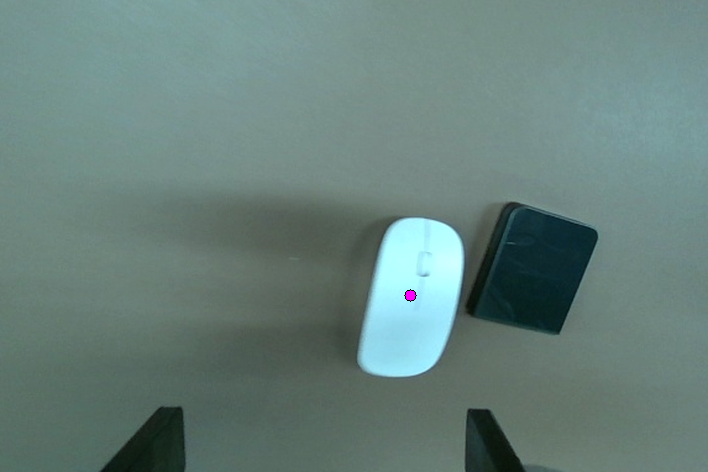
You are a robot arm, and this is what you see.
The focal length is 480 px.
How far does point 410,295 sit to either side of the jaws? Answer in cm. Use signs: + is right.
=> +4.6
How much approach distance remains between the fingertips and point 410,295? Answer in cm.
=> 15.0
